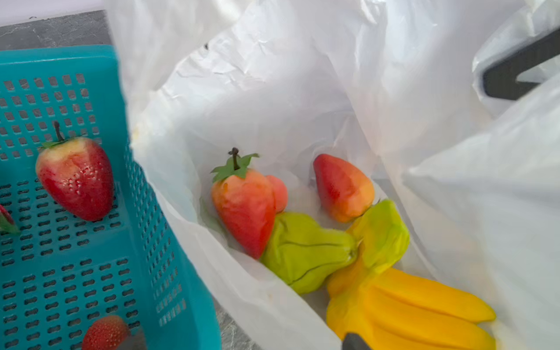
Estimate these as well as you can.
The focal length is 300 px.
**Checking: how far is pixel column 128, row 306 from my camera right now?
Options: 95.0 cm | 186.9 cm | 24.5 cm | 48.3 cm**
24.5 cm

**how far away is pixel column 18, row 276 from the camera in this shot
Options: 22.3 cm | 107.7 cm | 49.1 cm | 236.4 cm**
22.3 cm

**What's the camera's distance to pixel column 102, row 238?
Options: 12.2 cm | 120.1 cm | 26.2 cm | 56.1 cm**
26.2 cm

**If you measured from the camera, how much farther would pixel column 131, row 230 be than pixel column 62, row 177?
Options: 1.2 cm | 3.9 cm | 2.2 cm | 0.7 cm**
3.9 cm

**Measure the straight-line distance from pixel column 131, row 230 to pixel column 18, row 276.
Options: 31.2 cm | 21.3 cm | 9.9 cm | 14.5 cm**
9.9 cm

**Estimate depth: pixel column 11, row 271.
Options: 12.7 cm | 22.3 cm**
22.3 cm

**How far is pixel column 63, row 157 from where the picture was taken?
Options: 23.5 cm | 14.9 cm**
23.5 cm

